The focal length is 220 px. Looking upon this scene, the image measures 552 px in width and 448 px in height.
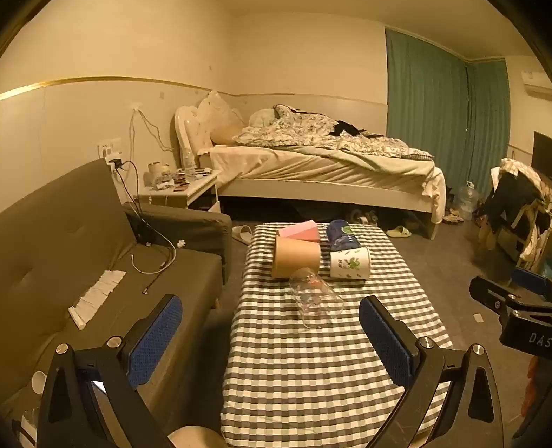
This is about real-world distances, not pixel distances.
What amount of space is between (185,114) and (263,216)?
104.6 centimetres

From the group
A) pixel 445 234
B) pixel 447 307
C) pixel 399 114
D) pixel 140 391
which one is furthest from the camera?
pixel 399 114

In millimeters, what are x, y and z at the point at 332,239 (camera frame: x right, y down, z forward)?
(129, 35, 482)

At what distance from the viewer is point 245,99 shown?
255.6 cm

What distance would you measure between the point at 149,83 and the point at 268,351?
1.518 metres

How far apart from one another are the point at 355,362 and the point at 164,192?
112.6cm

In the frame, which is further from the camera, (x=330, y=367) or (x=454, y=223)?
(x=454, y=223)

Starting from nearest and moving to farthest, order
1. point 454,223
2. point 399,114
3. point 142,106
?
point 142,106, point 454,223, point 399,114

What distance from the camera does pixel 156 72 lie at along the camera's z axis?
1.017 metres

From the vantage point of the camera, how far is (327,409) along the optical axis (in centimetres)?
19.7

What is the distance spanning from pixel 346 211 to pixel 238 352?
164.4 centimetres

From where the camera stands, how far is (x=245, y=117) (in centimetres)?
265.8

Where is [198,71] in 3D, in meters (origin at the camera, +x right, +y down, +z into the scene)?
(-0.693, -1.428, 1.542)

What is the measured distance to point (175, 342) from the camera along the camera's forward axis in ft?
1.614

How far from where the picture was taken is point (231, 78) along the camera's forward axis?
92.33 inches

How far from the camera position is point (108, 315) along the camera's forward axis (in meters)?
0.500

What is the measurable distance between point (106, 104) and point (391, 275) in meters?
1.355

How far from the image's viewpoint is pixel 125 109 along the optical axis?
2.810ft

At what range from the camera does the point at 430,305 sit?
34.2 cm

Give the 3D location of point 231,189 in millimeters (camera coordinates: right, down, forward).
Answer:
(-327, -251, 1553)

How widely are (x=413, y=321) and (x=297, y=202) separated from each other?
5.380 feet

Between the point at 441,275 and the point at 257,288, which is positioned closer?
the point at 257,288

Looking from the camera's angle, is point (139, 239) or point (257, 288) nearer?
point (257, 288)
